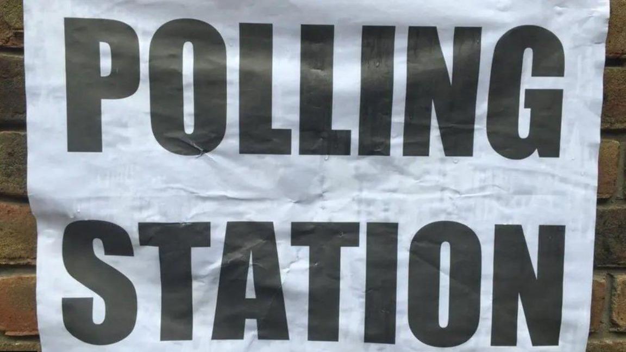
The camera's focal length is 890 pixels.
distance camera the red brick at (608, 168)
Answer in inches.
approximately 39.2 inches
